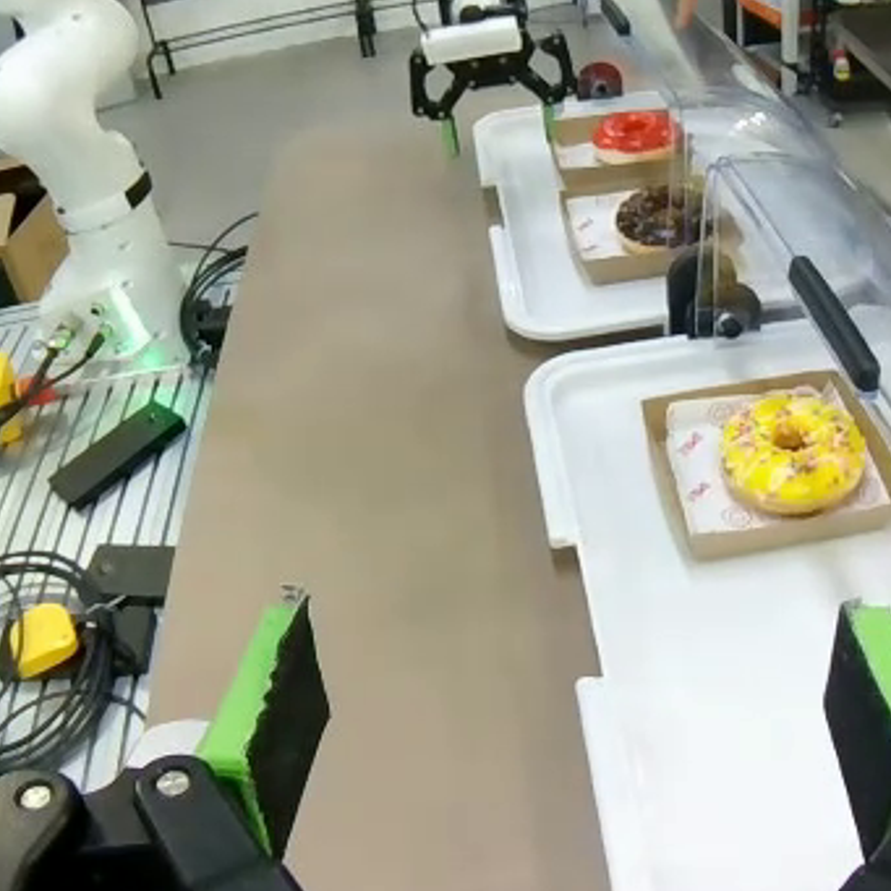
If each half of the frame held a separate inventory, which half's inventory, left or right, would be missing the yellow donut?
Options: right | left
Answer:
left
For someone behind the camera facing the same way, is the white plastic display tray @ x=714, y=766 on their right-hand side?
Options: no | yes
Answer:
yes
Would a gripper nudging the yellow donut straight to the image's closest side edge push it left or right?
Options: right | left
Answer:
right
